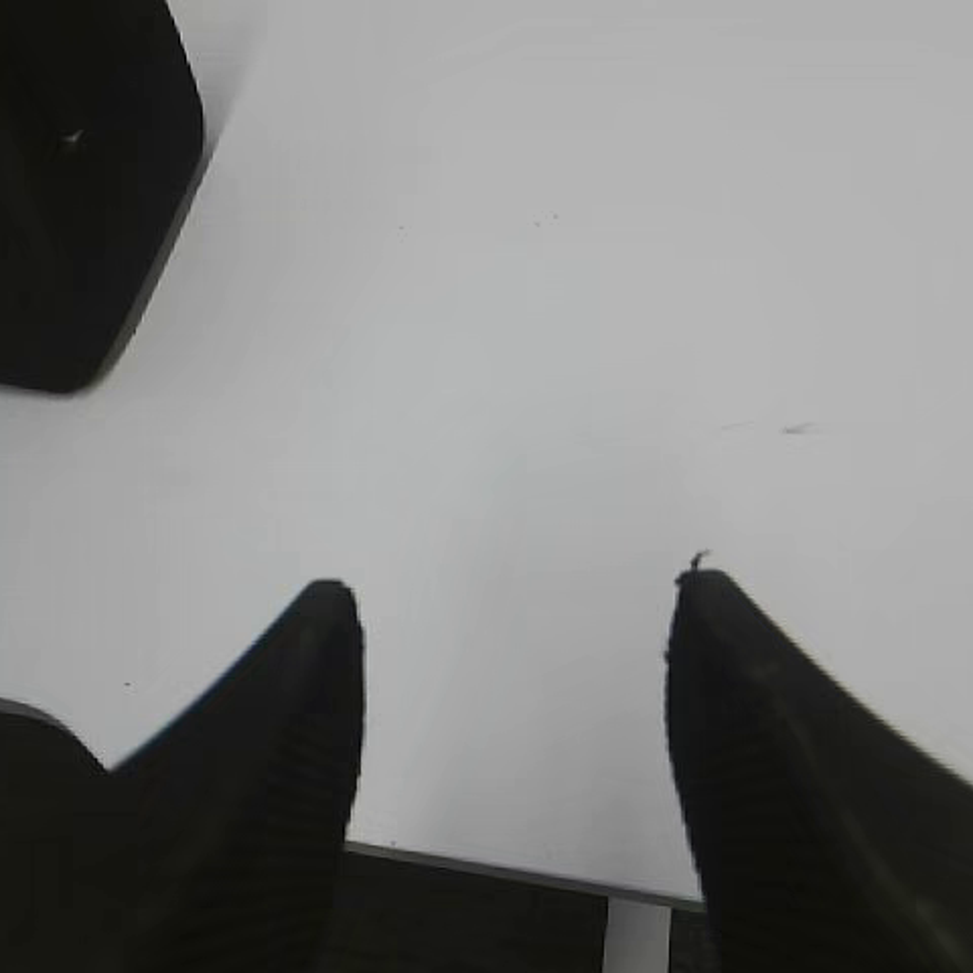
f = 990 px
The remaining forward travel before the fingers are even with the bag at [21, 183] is 22.1 centimetres.
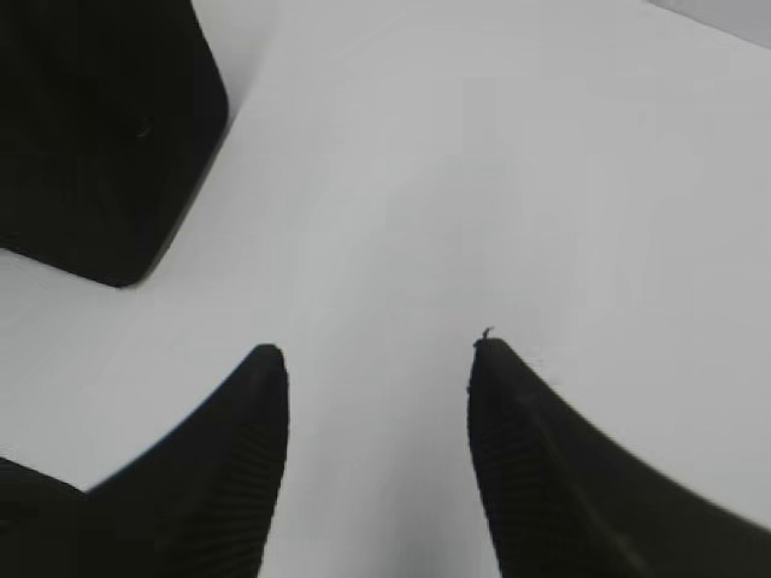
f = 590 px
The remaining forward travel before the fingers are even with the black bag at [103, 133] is 19.8 centimetres.
